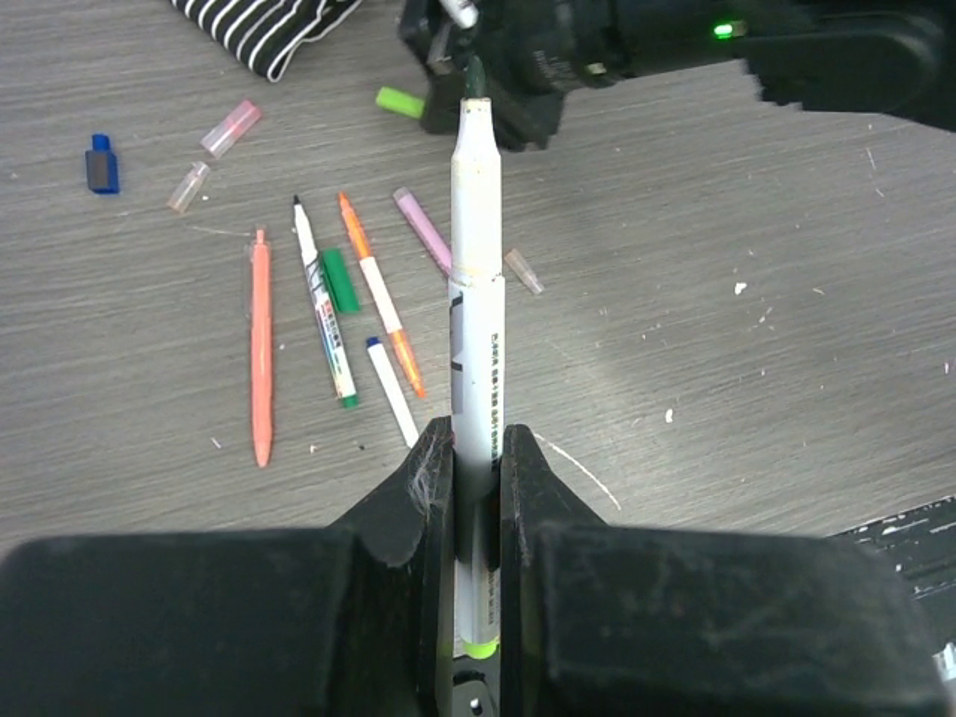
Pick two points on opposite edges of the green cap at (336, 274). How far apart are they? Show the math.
Actual span ≈ 4.1 cm
Edges: (328, 249), (349, 313)
Apparent span = √((349 - 328)² + (313 - 249)²) = 67 px
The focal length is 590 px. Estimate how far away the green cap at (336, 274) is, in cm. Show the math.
Depth = focal length × actual span / apparent span = 590 × 4.1 / 67 = 36.1 cm
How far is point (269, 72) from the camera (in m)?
0.35
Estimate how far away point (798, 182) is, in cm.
42.8
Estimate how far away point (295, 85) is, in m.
0.37
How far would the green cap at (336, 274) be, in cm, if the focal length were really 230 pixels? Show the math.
Depth = focal length × actual span / apparent span = 230 × 4.1 / 67 = 14.1 cm
